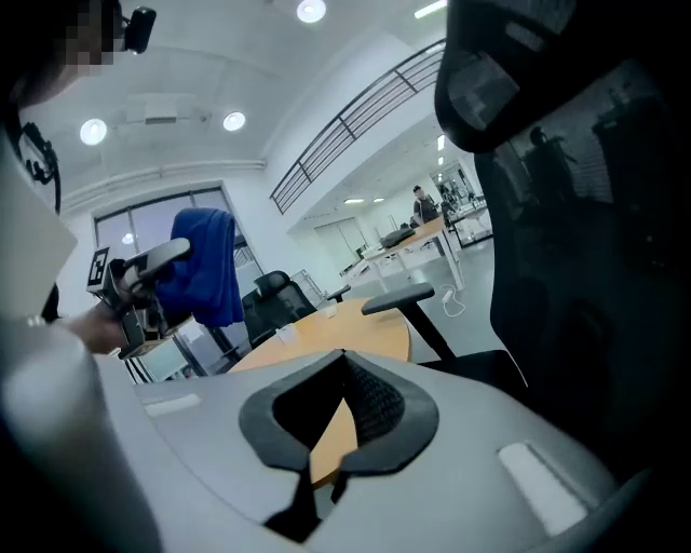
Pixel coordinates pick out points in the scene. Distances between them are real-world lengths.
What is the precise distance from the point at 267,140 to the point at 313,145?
1.805 metres

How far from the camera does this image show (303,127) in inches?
130.62

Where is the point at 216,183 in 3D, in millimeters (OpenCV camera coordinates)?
(-3647, -2447, 3567)

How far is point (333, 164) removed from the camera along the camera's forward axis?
3.259 meters

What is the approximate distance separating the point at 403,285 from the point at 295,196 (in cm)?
371.7

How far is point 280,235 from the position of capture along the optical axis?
4.655 m

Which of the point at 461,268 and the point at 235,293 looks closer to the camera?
the point at 235,293

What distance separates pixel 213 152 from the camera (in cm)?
305.0

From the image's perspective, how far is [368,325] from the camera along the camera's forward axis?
0.569 m

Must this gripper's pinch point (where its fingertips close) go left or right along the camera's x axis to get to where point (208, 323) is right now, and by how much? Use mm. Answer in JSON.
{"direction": "left", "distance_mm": 168}

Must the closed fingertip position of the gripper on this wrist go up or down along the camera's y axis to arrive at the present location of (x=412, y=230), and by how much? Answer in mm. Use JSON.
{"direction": "up", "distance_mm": 552}

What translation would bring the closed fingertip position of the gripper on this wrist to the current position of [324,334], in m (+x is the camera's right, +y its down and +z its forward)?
(-0.087, 0.233, 0.581)

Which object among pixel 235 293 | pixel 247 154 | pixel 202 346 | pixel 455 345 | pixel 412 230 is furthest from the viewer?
pixel 247 154

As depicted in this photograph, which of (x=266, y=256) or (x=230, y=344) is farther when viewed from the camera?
(x=266, y=256)

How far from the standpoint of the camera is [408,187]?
601.7 centimetres

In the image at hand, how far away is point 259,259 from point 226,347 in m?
2.286

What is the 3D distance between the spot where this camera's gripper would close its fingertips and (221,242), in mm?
195

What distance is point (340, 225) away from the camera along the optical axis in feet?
23.134

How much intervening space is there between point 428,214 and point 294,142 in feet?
12.720

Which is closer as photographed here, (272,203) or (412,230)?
(412,230)

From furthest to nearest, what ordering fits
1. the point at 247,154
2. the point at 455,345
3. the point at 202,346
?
the point at 247,154, the point at 202,346, the point at 455,345

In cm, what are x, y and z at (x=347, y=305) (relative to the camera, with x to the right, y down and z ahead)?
(0.8, 20.0, 90.4)

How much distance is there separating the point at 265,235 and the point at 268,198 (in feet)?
4.567

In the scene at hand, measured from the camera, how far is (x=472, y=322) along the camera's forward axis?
1124 millimetres

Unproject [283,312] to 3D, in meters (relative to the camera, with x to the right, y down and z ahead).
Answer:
(-0.488, 0.338, 1.211)

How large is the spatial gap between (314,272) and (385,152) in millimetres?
3869

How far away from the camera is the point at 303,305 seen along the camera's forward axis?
55.23 inches
